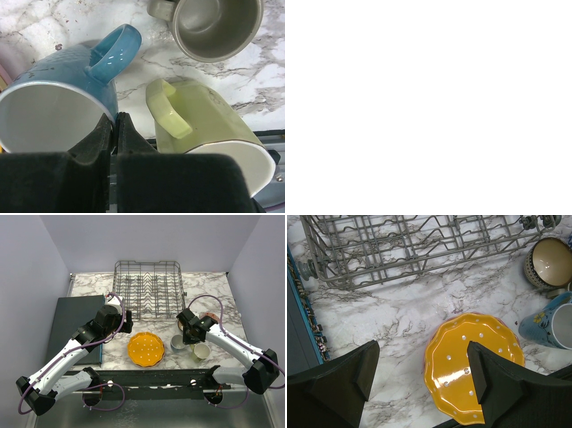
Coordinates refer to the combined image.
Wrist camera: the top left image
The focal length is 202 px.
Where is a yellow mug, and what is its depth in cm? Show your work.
Position in the image: (207, 116)
Edges: (146, 101), (274, 162)
Size in pixels = sqrt((274 - 146)^2 + (162 - 101)^2) = 142 px
Actual size ≈ 10.3 cm
Depth = focal length * actual size / size in pixels = 202 * 10.3 / 142 = 14.7 cm
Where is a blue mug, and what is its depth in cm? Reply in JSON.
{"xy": [58, 96], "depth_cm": 17.6}
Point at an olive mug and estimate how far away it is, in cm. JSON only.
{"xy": [215, 16], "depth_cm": 19.4}
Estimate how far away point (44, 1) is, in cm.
19.1
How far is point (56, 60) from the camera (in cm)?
13.6
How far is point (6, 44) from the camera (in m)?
0.21
